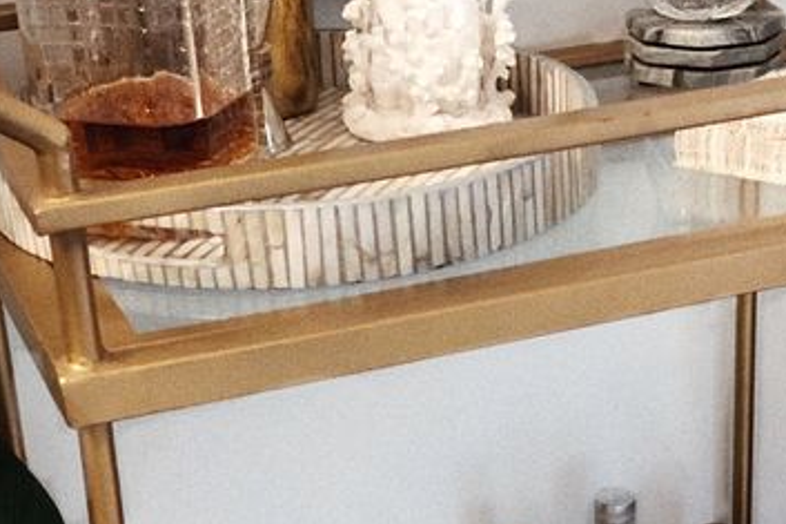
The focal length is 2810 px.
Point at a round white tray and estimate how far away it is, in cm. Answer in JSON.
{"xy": [348, 210], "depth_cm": 156.9}
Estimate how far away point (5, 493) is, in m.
1.726
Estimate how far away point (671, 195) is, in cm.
169.3
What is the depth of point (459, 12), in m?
1.699
